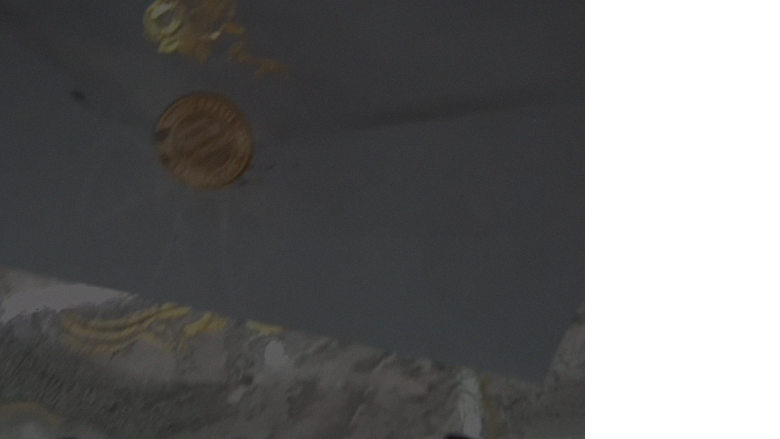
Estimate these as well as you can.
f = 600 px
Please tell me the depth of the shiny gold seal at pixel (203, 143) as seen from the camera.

0.154 metres.

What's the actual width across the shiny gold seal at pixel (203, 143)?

0.026 metres.

